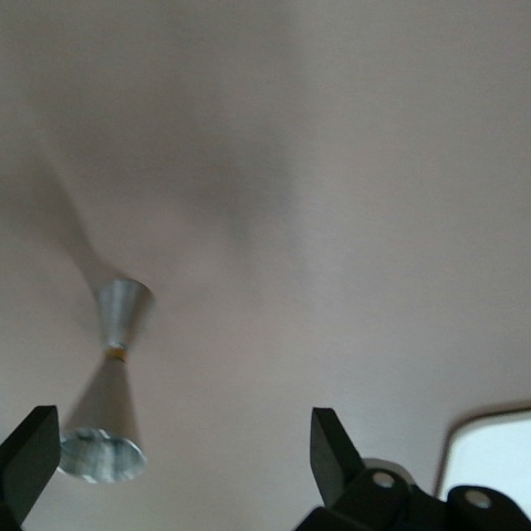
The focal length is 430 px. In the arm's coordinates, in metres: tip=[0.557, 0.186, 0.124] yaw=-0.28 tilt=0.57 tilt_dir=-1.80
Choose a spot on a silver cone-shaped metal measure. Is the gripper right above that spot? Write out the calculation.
Silver cone-shaped metal measure: pixel (101, 450)
Where the gripper would land: (185, 240)
Offset right in the image ≈ -0.047 m
Offset up in the image ≈ -0.057 m
Image right, in the arm's axes = (cos(yaw), sin(yaw)) = (cos(-0.28), sin(-0.28)) = (0.961, -0.276)
Image up, in the arm's axes = (-sin(yaw), cos(yaw)) = (0.276, 0.961)
Move = offset right × image right + offset up × image up = -0.047 × (0.961, -0.276) + (-0.057) × (0.276, 0.961) = (-0.061, -0.042) m
Goal = tip + move = (0.557, 0.186) + (-0.061, -0.042) = (0.496, 0.144) m
Distance to move = √((-0.061)² + (-0.042)²) = 0.074 m
Lined up (within 0.02 m)? 0.074 ≥ 0.02, so no
